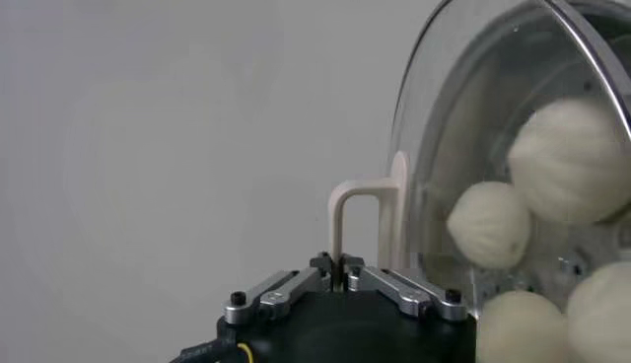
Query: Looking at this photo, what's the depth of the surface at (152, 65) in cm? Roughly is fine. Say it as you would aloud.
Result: Forty-eight centimetres
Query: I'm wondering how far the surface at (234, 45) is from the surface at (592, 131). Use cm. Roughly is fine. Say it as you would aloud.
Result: Forty-four centimetres
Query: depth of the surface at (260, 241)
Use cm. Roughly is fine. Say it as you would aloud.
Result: Fifty-three centimetres
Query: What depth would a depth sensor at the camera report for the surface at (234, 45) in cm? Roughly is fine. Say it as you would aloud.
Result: Forty-seven centimetres
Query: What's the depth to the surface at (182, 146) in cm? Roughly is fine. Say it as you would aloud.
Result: Fifty centimetres
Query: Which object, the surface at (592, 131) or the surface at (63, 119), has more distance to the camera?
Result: The surface at (63, 119)
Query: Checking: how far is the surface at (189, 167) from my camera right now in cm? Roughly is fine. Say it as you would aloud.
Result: Fifty-one centimetres
